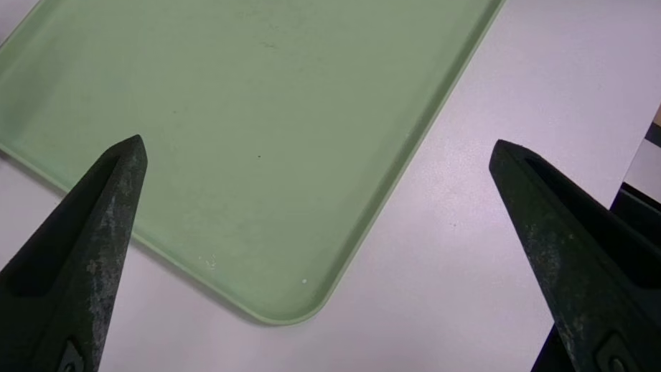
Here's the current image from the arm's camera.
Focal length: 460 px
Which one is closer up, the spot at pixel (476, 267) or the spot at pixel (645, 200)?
The spot at pixel (476, 267) is closer.
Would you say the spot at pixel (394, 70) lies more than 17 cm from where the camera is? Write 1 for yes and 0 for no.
1
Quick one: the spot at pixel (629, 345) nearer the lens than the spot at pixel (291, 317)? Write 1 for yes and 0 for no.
1
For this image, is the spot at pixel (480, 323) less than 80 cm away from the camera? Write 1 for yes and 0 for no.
1
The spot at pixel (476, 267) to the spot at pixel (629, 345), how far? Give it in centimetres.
About 25.2 cm, straight-line.
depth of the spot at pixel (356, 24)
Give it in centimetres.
It's 33.5 cm away.
